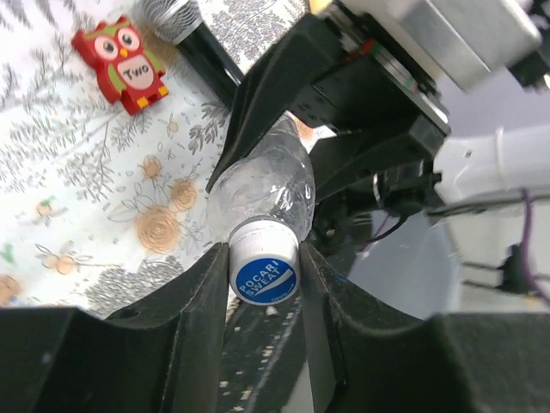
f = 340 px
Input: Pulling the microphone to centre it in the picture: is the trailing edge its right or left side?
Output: Left.
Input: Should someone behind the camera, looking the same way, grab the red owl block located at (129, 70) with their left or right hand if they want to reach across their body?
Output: Right.
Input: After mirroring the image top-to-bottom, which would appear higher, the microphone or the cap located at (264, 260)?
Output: The cap.
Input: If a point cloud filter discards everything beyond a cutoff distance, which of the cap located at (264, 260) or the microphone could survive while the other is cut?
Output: The cap.
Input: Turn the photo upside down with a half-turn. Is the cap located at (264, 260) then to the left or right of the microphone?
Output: Left.
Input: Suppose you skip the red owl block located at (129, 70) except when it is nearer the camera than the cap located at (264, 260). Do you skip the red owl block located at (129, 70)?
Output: Yes.
